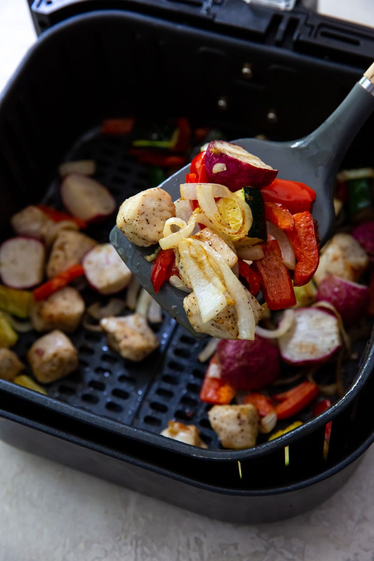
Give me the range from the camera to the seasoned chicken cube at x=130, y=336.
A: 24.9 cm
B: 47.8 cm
B

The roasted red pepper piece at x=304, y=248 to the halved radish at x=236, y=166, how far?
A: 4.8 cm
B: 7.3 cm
A

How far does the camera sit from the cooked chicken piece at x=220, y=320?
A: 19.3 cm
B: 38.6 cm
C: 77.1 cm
B

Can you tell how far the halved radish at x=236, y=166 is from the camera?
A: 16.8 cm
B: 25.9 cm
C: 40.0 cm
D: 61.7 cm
C

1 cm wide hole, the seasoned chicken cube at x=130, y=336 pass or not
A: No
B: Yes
A

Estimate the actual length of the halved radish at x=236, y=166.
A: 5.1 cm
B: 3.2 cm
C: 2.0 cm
B

